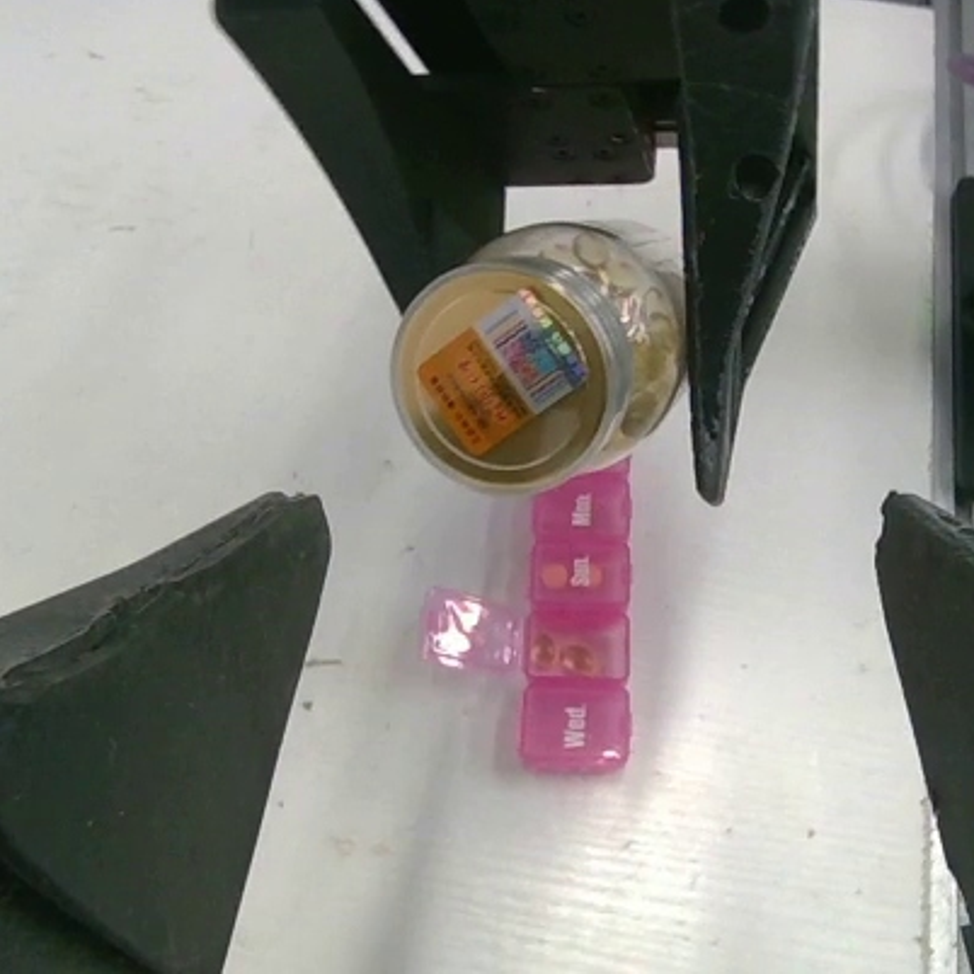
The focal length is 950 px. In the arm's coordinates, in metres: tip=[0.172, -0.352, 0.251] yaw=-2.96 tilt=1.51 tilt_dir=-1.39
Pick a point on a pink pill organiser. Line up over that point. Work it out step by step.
Pink pill organiser: pixel (563, 640)
Where the gripper would land: (585, 835)
Error right in the picture ≈ -0.010 m
Error up in the picture ≈ 0.063 m
Picture right, in the arm's axes = (cos(yaw), sin(yaw)) = (cos(-2.96), sin(-2.96)) = (-0.984, -0.181)
Picture up, in the arm's axes = (-sin(yaw), cos(yaw)) = (0.181, -0.984)
Move = error right × picture right + error up × picture up = -0.010 × (-0.984, -0.181) + 0.063 × (0.181, -0.984) = (0.021, -0.060) m
Target = tip + move = (0.172, -0.352) + (0.021, -0.060) = (0.193, -0.412) m
Distance to move = √(0.021² + (-0.060)²) = 0.064 m
Lined up before the move (within 0.02 m)? 0.064 ≥ 0.02, so no
